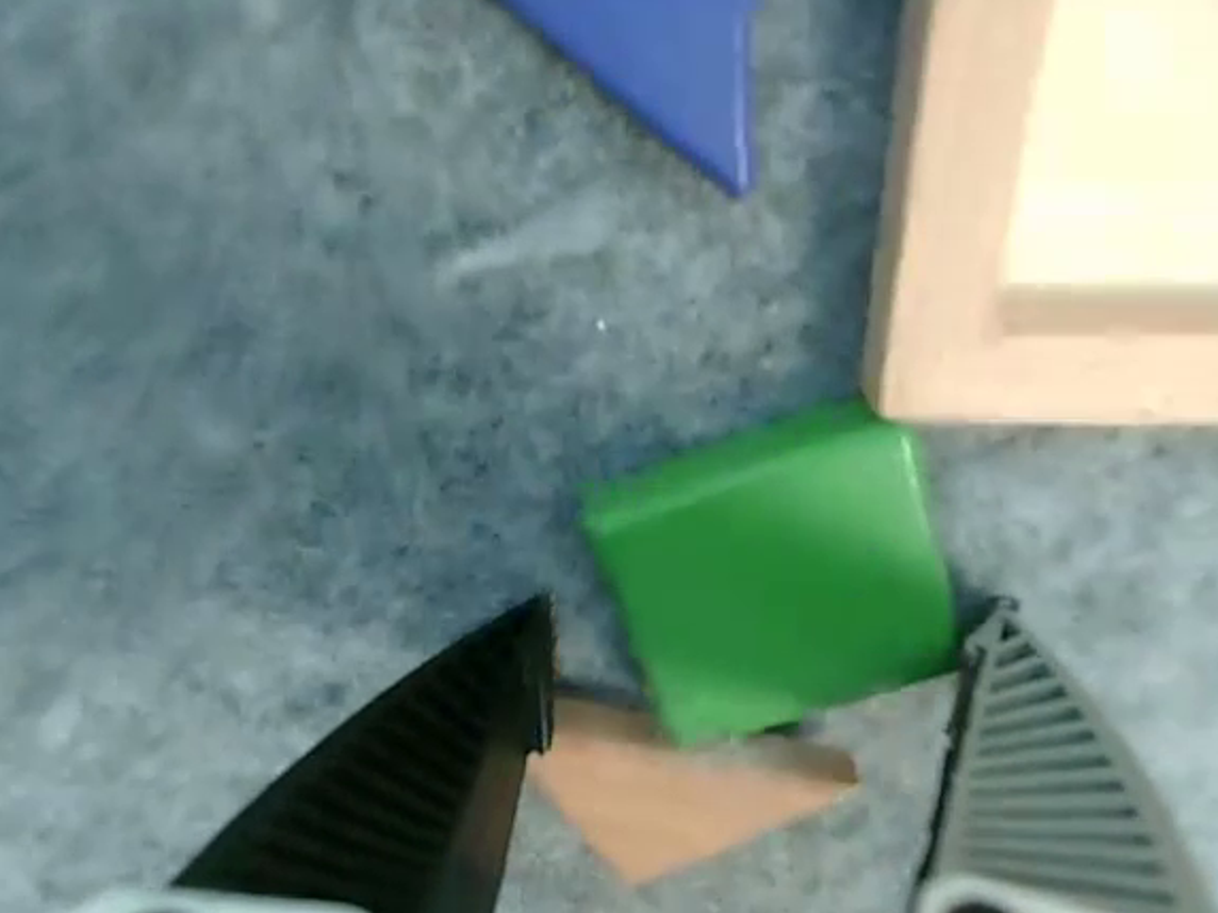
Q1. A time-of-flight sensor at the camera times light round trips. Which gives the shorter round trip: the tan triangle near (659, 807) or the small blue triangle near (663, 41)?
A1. the small blue triangle

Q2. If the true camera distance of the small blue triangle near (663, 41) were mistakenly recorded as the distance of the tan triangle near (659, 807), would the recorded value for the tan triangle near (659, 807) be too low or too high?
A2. too low

